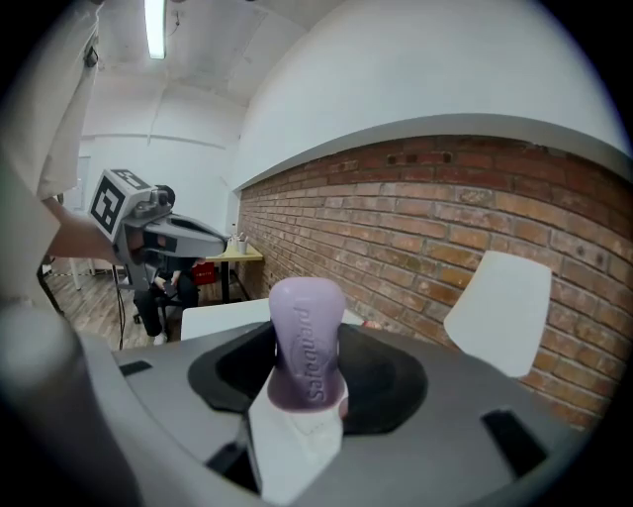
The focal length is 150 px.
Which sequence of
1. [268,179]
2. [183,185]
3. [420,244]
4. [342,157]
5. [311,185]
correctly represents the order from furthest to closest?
1. [183,185]
2. [268,179]
3. [311,185]
4. [342,157]
5. [420,244]

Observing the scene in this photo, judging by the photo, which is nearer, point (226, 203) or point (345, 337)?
point (345, 337)

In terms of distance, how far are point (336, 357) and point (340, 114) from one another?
70.5cm

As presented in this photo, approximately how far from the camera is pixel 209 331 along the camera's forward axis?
1.153ft

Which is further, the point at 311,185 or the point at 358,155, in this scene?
the point at 311,185

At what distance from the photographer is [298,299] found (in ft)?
0.30

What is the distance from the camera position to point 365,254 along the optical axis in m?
0.55

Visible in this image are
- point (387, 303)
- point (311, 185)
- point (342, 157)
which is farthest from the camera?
point (311, 185)

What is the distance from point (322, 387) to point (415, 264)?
45.5 centimetres

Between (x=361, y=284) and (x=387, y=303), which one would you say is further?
(x=361, y=284)

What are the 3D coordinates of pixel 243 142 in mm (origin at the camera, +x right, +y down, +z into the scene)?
(-875, -1426, 1624)

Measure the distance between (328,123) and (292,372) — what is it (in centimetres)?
73.6

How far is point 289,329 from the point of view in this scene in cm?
8.4

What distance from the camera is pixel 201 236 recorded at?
0.16 meters

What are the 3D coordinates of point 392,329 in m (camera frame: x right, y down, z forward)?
(0.283, 0.273, 0.446)

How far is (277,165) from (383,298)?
3.045 ft

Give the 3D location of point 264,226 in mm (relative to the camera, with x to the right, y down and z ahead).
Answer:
(-412, -218, 1305)

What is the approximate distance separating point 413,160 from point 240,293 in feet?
6.95

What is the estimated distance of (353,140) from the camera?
1.510 ft

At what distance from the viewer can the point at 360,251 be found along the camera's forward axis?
1.850 feet

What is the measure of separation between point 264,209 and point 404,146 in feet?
3.86

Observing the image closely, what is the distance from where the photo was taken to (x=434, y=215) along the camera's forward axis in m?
0.36

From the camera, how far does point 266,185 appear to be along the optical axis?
1302 mm
